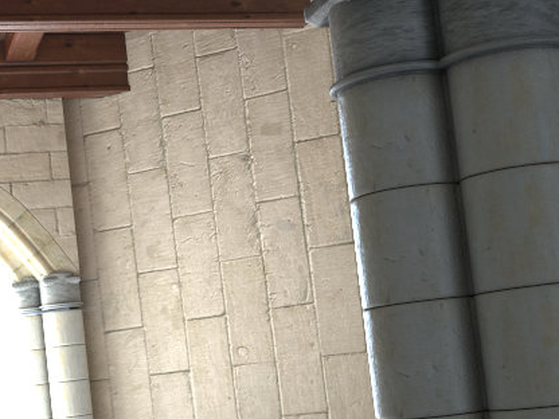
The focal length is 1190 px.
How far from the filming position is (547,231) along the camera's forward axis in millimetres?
2285

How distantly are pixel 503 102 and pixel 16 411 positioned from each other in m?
7.70

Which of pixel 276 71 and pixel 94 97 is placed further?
pixel 94 97

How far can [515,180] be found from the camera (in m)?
2.31

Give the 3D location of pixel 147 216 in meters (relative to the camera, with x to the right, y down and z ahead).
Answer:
(-0.88, 0.05, 7.90)

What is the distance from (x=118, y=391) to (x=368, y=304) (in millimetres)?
5687

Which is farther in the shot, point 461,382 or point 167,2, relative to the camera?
point 167,2

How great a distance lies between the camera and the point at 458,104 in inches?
94.2

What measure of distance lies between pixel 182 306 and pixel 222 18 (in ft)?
6.58

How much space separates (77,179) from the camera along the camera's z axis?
8162 mm

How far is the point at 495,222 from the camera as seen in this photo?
2317 mm

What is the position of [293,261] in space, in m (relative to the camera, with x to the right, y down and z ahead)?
(0.09, 0.32, 7.43)

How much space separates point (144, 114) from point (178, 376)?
5.75 ft

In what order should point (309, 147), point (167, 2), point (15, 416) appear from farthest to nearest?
1. point (15, 416)
2. point (309, 147)
3. point (167, 2)

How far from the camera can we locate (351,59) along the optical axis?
2.48 metres

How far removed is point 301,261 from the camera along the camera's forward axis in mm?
7402

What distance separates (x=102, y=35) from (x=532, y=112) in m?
6.03

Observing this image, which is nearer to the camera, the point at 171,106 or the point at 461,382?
the point at 461,382

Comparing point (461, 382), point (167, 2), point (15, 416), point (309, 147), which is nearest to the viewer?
point (461, 382)

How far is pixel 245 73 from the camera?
25.2 feet

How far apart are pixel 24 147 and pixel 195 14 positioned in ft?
6.00

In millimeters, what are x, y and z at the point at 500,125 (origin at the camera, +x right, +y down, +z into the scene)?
(427, -161, 2325)

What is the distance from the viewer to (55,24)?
21.2ft
